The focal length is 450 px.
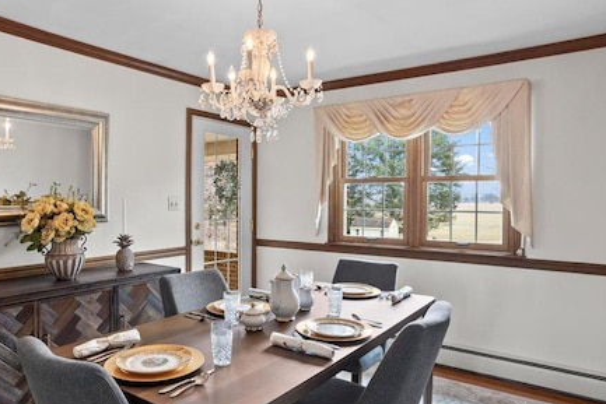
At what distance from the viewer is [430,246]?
154 inches

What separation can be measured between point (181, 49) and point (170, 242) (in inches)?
63.5

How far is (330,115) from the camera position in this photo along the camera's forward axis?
4.28 meters

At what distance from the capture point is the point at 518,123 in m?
3.43

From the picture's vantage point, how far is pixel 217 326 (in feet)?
5.24

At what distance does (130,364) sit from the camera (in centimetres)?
153

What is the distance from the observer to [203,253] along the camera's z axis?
4.27 m

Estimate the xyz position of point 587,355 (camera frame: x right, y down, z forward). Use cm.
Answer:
(195, 106, 324)

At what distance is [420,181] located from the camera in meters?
3.97

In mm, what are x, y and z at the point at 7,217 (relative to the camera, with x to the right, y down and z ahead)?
(-1873, 98, 2763)

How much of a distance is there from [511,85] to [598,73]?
52 centimetres

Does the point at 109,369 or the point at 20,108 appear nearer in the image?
the point at 109,369

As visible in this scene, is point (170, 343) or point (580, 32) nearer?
point (170, 343)

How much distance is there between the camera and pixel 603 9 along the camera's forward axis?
2765 mm

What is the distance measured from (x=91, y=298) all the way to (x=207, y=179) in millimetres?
1799

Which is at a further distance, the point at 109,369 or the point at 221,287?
the point at 221,287

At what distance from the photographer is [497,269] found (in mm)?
3573

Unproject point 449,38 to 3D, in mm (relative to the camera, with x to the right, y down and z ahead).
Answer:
(1004, -1128, 3216)

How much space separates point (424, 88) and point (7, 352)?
3.48 m

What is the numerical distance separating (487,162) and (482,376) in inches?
65.4

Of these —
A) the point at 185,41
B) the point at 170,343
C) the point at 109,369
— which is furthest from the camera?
the point at 185,41

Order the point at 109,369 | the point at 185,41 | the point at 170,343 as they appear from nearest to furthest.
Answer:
the point at 109,369 < the point at 170,343 < the point at 185,41

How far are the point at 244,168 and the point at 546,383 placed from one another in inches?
125
